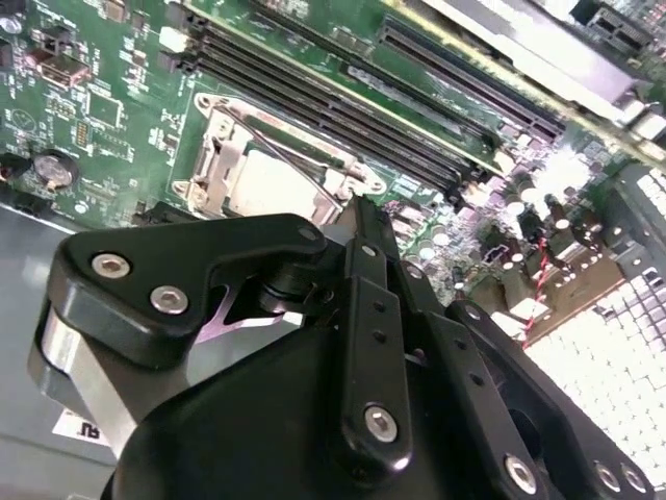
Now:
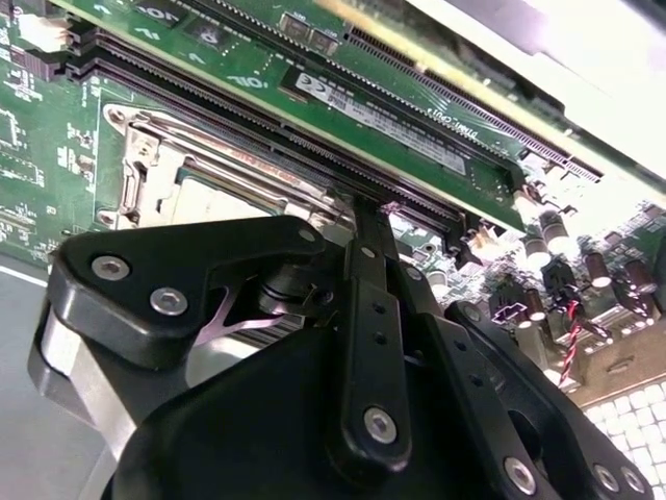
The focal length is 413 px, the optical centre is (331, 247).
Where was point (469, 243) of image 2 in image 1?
[464, 193]
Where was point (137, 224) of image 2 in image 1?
[205, 191]
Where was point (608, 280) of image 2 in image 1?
[567, 223]
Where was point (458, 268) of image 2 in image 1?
[456, 213]
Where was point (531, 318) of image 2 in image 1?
[512, 259]
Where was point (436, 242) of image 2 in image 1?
[438, 199]
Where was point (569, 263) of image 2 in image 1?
[538, 214]
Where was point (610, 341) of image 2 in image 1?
[573, 275]
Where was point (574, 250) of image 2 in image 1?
[542, 202]
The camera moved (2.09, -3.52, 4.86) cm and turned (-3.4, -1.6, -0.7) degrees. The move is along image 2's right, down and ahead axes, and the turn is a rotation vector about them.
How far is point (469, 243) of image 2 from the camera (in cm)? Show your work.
Match in image 1: (464, 193)
Lens distortion: small
Without the rotation = (464, 193) rotated by (3.4, 1.6, 0.7) degrees = (479, 169)
Parallax in y = 169 - 243 = -74 px
Pixels from centre = 169 - 247 = -78 px
Depth = (focal length × move down - pixels from centre × move ahead) / parallax = (413 × (-3.52) - (-78) × 4.86) / (-74) = (-1453.76 - (-379.08)) / (-74) = -1074.68 / (-74) = 14.5 cm
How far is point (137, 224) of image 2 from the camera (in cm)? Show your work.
Match in image 1: (205, 191)
Lens distortion: small
Without the rotation = (205, 191) rotated by (3.4, 1.6, 0.7) degrees = (217, 165)
Parallax in x = 217 - 137 = 80 px
Pixels from centre = 217 - 331 = -114 px
Depth = (focal length × move right - pixels from centre × move ahead) / parallax = (413 × 2.09 - (-114) × 4.86) / 80 = (863.17 - (-554.04)) / 80 = 1417.21 / 80 = 17.7 cm
